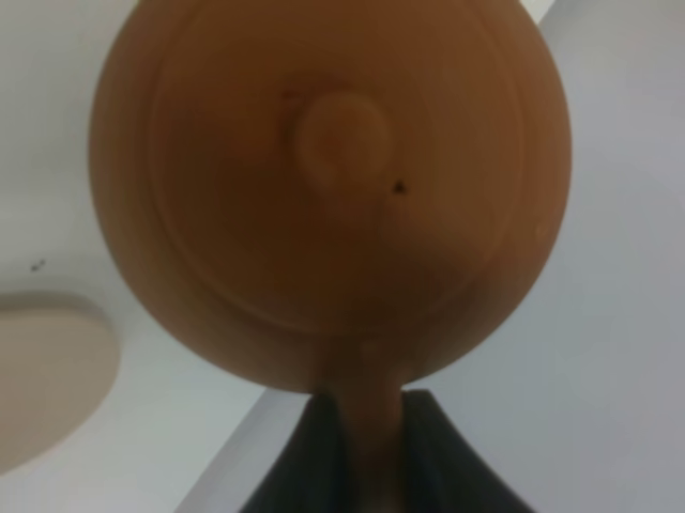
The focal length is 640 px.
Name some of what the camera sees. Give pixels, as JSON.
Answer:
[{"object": "teapot", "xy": [331, 192]}]

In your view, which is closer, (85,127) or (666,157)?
(85,127)

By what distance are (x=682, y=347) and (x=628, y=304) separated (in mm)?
40

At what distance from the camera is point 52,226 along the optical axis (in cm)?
22.3

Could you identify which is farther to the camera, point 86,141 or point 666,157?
point 666,157

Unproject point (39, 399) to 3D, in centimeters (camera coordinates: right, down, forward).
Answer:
(-12.7, 5.9, 27.6)

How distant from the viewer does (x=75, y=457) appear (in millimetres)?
333

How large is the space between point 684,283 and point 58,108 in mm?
337

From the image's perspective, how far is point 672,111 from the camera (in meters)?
0.35

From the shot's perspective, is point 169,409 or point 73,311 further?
point 169,409

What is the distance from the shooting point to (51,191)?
213 millimetres

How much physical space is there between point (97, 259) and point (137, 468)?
0.619ft

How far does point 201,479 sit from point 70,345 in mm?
232

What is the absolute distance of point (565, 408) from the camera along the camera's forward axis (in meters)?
0.41

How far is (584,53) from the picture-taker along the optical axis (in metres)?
0.37

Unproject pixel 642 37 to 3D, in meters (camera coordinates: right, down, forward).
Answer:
(0.166, -0.123, 0.358)

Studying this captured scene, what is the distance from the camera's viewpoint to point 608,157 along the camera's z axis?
14.61 inches

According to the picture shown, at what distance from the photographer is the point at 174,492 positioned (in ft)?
1.47
